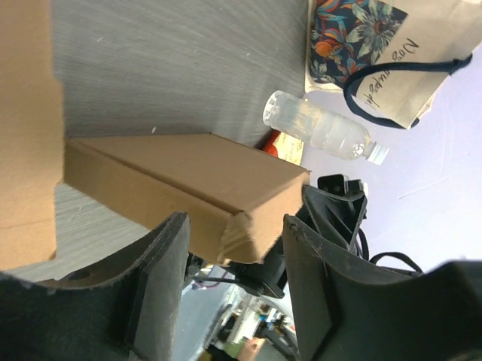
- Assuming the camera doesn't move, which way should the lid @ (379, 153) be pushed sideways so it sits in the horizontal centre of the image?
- Left.
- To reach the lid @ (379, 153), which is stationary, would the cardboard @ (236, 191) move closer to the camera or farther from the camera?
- Farther.
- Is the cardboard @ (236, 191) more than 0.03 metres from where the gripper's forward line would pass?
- No.
